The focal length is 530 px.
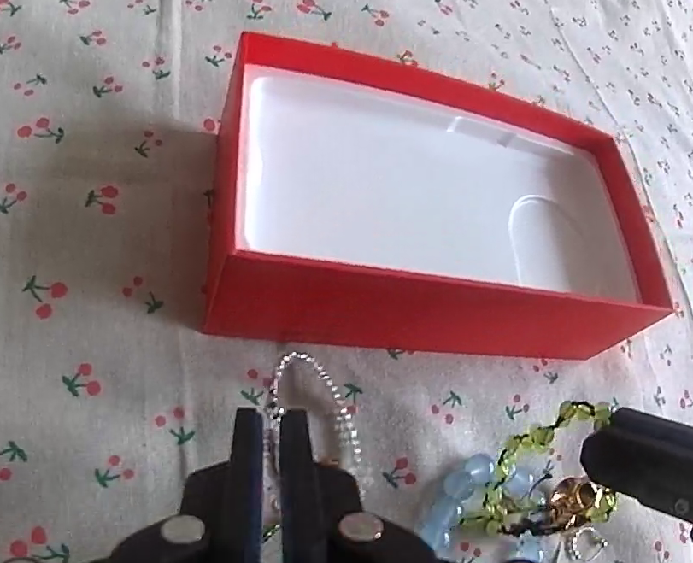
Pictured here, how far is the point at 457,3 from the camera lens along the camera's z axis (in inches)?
12.44

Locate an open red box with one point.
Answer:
[426,313]

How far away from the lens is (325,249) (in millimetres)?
163

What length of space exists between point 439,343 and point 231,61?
0.500 feet

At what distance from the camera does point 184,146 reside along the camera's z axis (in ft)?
0.639

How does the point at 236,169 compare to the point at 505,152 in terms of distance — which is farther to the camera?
the point at 505,152

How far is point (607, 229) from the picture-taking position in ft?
0.707

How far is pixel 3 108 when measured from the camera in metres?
0.169

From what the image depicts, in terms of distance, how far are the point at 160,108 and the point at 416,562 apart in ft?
0.622

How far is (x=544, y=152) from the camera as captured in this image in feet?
0.721

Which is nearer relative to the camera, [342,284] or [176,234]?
[342,284]

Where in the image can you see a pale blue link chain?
(461, 501)

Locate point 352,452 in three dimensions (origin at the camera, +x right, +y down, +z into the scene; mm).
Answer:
(3, 59, 175)

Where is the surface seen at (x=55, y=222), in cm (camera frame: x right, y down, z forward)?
(-9.9, -2.1, 16.0)

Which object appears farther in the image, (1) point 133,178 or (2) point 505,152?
(2) point 505,152

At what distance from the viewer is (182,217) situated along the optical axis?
18.3 centimetres

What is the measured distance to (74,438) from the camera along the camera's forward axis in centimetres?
13.7

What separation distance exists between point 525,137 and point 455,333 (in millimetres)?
97

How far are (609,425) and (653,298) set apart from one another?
81 mm
